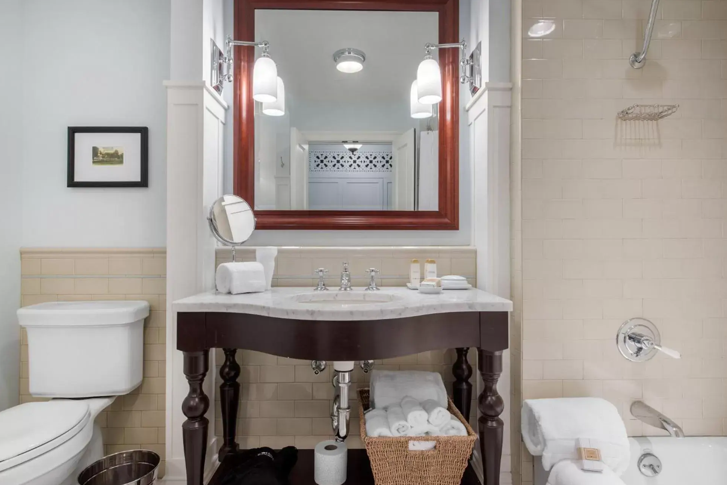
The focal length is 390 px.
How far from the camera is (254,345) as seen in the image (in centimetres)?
125

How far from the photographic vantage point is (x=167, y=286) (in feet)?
5.17

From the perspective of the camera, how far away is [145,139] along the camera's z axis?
1.80 m

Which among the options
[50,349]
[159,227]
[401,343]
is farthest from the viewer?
[159,227]

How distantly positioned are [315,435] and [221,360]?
538mm

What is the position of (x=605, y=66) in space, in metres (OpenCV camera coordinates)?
(0.96, -0.70, 1.55)

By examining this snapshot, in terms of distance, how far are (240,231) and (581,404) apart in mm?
1487

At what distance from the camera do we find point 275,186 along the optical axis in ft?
6.03

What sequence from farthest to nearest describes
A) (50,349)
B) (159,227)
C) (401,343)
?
1. (159,227)
2. (50,349)
3. (401,343)

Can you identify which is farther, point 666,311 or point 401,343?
point 666,311

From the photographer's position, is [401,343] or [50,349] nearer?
[401,343]

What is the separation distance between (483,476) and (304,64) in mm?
1851

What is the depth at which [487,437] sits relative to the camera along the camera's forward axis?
1.29 meters

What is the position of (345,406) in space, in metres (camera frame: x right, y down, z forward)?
(-0.07, 0.61, 1.45)

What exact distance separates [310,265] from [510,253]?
0.87 meters

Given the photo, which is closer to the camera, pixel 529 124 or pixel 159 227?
pixel 529 124

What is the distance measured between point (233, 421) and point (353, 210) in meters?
1.08

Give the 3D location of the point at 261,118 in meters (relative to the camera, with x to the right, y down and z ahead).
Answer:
(-0.49, -0.59, 1.85)

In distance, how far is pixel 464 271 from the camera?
1778mm

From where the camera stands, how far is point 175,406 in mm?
1580

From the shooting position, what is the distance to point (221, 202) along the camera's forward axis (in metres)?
1.62

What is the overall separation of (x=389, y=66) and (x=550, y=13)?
2.27ft

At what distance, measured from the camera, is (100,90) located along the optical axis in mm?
1820
